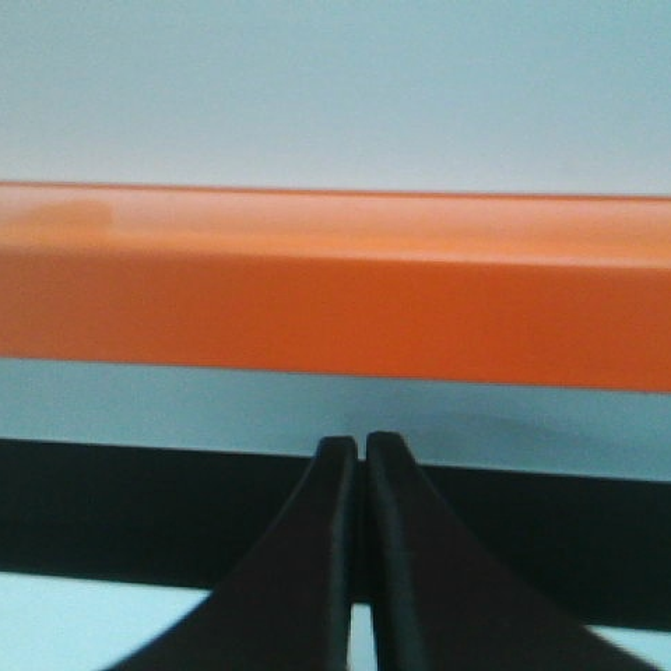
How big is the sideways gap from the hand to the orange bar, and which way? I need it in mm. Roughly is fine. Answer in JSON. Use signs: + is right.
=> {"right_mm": 41}
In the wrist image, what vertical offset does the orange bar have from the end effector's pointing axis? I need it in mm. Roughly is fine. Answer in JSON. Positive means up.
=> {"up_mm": 39}
